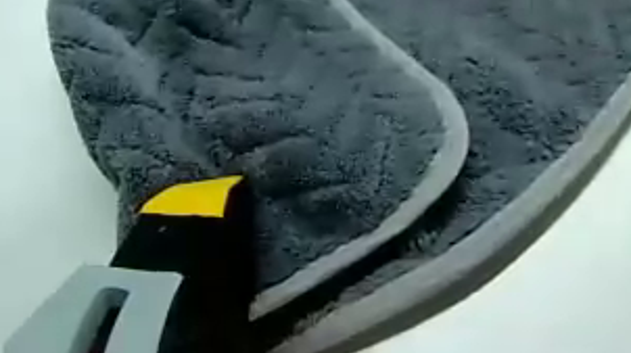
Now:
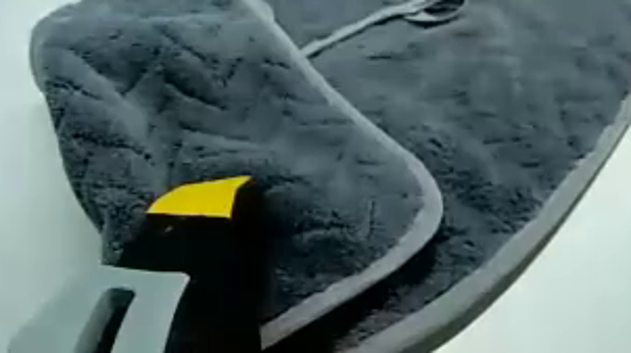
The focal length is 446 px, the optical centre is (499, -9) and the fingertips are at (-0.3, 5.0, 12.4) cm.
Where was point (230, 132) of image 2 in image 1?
[245, 72]
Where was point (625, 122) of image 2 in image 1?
out of view
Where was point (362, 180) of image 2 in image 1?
[376, 119]
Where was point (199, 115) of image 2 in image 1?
[213, 58]
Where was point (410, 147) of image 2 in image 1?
[442, 68]
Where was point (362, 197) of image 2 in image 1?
[374, 140]
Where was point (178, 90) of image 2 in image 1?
[192, 33]
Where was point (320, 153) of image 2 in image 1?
[336, 87]
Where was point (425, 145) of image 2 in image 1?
[460, 63]
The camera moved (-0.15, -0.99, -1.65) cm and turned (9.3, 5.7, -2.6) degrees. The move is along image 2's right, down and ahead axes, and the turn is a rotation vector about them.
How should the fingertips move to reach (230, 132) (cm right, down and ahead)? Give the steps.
Same point in image 1: (245, 72)
Lens distortion: too large to triangulate
Estimated depth ~ 13.7 cm
Right of the camera ~ -10.0 cm
Down from the camera ~ 5.2 cm
From the fingertips = (right, down, depth) - fingertips = (-10.0, 5.2, 13.7) - (-0.3, 5.0, 12.4) = (-9.7, 0.2, 1.3) cm
Is that point where the fingertips would close? no
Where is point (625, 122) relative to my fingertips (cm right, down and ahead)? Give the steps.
Same point in image 1: out of view, so can't triangulate
Estimated depth ~ 18.5 cm
Right of the camera ~ 5.6 cm
Down from the camera ~ 5.8 cm
From the fingertips = (right, down, depth) - fingertips = (5.6, 5.8, 18.5) - (-0.3, 5.0, 12.4) = (5.9, 0.8, 6.1) cm
Is that point where the fingertips would close? no
